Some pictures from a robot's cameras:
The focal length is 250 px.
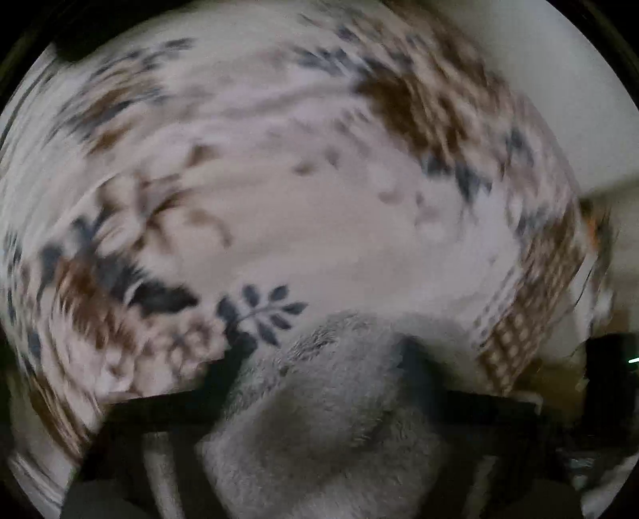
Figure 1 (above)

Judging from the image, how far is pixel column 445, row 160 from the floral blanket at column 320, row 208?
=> 15.8 cm
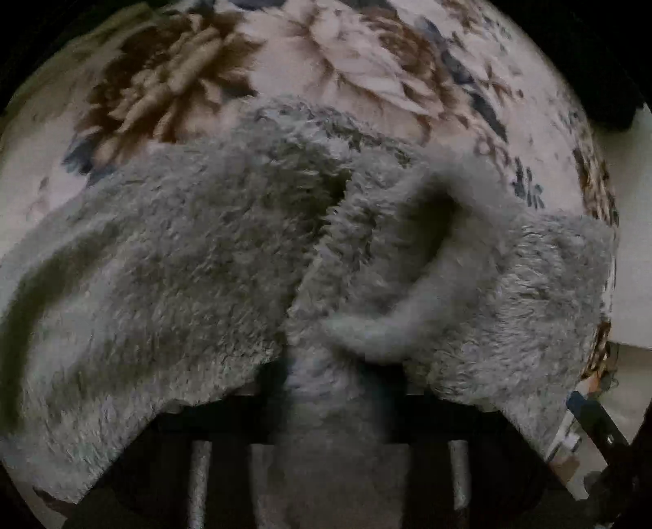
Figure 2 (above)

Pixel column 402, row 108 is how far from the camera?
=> 14.0 cm
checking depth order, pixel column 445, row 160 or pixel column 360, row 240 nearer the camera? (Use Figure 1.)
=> pixel column 360, row 240
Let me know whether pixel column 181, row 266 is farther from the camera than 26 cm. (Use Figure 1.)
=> no
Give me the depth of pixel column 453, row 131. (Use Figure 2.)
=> 14.8 cm
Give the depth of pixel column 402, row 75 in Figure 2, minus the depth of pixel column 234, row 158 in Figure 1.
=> -4.3 cm
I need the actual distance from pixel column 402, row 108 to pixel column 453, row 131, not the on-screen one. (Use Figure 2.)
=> 4.4 cm
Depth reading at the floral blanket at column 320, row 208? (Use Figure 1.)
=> 18.4 cm
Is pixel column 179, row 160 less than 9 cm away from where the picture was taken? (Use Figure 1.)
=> no
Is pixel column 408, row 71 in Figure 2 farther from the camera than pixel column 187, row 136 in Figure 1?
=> no
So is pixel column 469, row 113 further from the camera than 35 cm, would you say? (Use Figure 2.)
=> no
